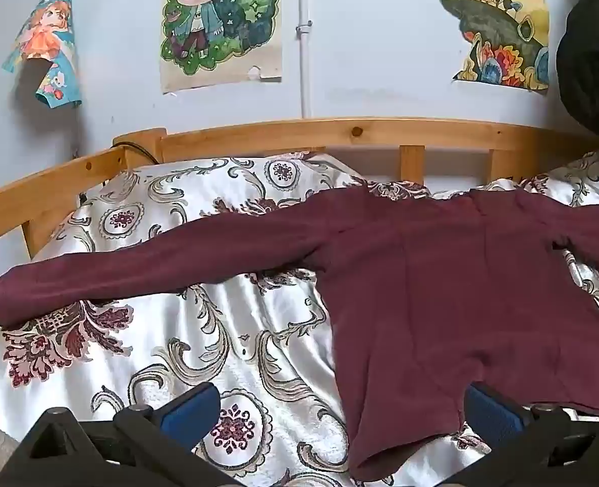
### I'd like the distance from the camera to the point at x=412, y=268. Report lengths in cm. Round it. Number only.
45

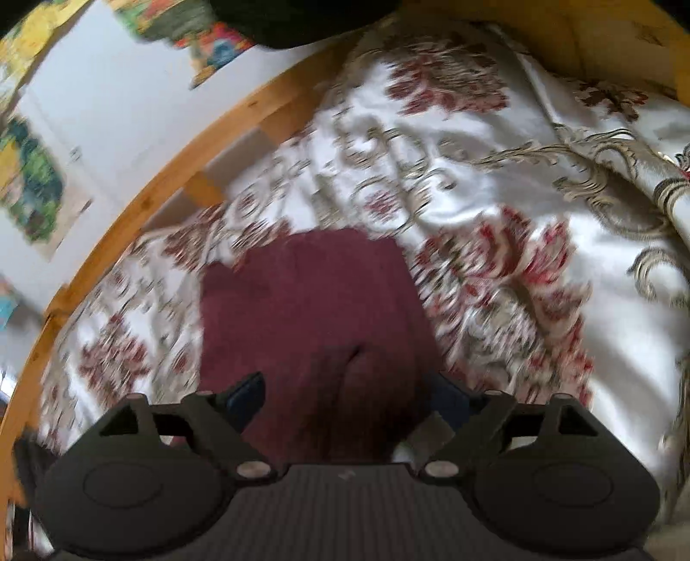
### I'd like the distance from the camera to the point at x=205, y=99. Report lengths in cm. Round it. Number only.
49

